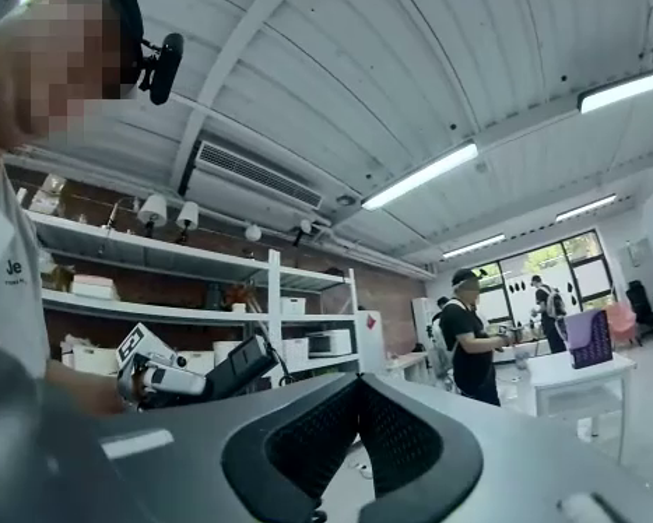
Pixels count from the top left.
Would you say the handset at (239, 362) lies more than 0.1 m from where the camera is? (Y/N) Y.
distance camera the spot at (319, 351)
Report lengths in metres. 2.13
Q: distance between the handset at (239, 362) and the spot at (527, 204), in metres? 4.14
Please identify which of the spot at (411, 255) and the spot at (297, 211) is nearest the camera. spot at (297, 211)
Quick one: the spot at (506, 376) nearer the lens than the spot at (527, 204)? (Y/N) N.
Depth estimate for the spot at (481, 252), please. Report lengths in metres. 4.31
